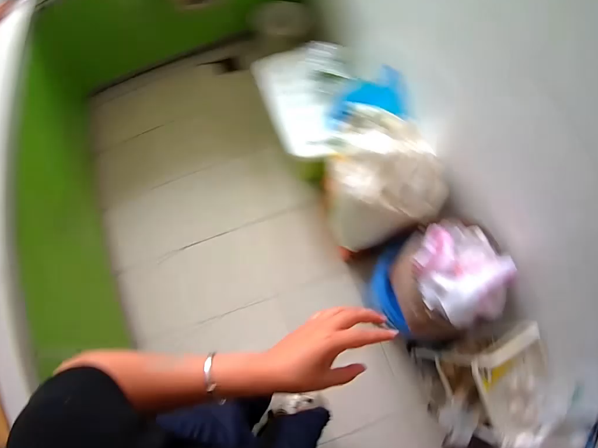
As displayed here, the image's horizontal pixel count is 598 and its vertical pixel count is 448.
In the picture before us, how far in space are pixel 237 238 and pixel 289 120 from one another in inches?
20.04

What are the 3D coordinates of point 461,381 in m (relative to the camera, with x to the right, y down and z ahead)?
(0.484, 0.473, 0.919)

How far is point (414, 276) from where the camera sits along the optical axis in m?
0.766

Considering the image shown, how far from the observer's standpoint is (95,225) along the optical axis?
1326mm

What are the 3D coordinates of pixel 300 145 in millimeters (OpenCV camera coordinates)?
(5, -257, 1154)

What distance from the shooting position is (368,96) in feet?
3.360

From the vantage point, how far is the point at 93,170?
143.2 centimetres

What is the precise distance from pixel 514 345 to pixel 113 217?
1.488 m

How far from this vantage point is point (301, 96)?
46.01 inches

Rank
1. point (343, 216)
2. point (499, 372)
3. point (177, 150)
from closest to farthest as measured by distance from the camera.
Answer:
point (499, 372) → point (343, 216) → point (177, 150)

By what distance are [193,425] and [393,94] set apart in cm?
97.4

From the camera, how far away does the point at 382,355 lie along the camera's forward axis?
1211mm

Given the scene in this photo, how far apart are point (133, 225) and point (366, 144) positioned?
101.5 cm

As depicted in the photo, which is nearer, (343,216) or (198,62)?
(343,216)

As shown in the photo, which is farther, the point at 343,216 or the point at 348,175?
the point at 343,216

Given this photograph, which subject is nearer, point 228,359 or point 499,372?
point 228,359

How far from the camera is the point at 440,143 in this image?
0.871 m

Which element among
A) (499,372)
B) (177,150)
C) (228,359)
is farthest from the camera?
(177,150)

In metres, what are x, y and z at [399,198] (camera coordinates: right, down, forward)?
(0.239, -0.060, 0.833)

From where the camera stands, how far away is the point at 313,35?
1.368 m

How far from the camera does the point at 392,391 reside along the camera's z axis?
1.156m

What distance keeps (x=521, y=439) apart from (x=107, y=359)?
904mm

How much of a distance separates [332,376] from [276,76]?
112.4cm
